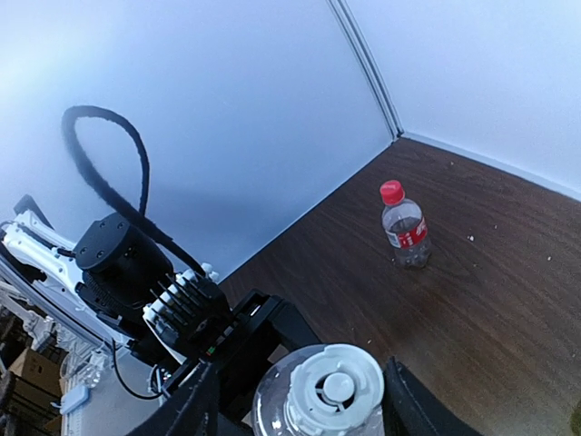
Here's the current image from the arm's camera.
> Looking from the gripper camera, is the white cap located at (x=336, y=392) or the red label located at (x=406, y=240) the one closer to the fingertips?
the white cap
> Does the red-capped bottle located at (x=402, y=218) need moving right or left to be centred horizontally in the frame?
left
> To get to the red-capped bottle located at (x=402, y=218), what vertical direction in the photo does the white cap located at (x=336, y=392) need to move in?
up
